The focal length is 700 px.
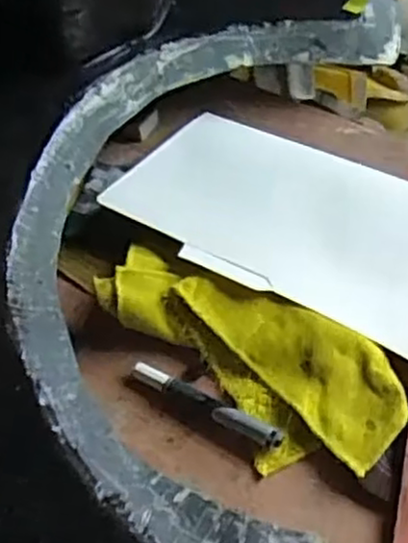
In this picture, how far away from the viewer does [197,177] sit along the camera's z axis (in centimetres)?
68.7

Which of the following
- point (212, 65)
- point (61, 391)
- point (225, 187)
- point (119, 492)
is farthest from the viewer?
point (212, 65)

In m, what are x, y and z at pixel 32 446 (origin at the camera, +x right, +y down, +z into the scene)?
(-0.113, 0.117, 0.481)

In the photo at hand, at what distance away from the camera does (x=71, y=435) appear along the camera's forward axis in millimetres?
491

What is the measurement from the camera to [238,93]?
33.18 inches

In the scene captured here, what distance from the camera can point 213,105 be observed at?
2.663ft

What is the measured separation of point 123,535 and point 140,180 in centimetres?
34.9

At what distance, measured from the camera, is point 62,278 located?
66.5 cm

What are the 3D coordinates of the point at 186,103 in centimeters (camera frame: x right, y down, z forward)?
(-1.8, -18.8, 81.3)

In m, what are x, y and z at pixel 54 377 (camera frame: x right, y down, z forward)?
(-0.106, 0.077, 0.523)

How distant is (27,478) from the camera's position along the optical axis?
0.467m

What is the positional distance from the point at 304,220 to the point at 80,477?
32.2cm

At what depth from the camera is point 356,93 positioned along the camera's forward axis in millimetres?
1474

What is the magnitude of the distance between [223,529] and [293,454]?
0.093m

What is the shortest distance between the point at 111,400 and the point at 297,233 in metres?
0.231

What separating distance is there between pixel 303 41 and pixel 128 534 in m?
0.574

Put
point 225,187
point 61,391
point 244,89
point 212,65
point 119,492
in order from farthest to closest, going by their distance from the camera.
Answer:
1. point 244,89
2. point 212,65
3. point 225,187
4. point 61,391
5. point 119,492

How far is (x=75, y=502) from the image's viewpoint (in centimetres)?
45.8

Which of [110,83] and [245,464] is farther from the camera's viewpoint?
[110,83]

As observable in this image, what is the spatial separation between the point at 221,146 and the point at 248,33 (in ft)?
0.467

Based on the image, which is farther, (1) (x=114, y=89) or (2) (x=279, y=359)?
(1) (x=114, y=89)

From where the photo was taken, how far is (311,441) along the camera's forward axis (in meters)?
0.523

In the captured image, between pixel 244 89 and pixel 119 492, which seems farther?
pixel 244 89
